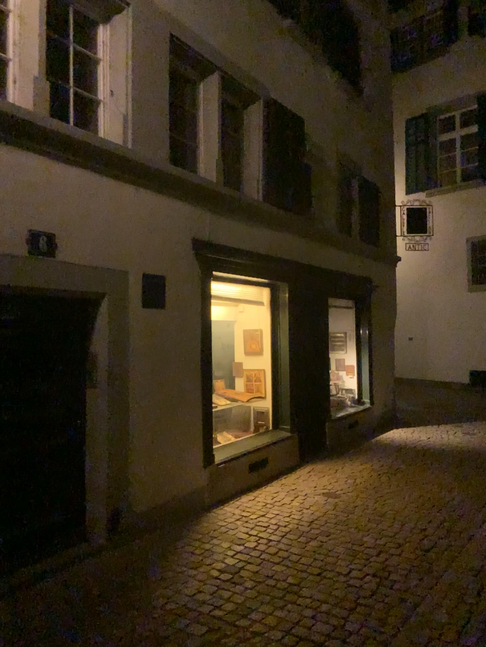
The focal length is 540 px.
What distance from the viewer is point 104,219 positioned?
4027 mm

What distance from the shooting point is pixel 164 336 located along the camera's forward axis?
464 cm

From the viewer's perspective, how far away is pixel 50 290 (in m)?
3.67

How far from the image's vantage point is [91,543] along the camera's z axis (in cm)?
395

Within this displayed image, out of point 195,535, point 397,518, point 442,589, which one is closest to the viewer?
point 442,589

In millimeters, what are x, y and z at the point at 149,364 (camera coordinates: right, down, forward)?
(-761, 391, 4465)

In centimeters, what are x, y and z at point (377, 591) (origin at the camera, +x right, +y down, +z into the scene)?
(85, 174, 342)

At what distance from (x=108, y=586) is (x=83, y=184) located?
2691 mm

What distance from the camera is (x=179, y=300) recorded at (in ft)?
15.7

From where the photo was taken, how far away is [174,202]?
186 inches

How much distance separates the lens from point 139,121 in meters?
4.39

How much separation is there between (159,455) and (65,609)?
5.08ft

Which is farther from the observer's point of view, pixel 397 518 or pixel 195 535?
pixel 397 518

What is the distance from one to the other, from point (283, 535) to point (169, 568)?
0.99 meters

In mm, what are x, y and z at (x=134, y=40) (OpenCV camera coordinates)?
(-864, -2217, 4355)

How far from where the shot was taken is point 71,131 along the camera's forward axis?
3.73 metres

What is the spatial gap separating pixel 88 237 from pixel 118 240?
0.30 m

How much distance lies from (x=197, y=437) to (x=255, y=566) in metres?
1.38

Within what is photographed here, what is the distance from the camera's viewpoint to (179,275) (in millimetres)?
4789

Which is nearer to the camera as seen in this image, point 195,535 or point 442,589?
point 442,589

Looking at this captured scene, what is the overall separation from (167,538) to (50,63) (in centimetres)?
352

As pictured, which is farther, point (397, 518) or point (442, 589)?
point (397, 518)

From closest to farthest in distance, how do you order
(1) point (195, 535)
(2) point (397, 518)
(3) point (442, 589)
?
(3) point (442, 589) < (1) point (195, 535) < (2) point (397, 518)
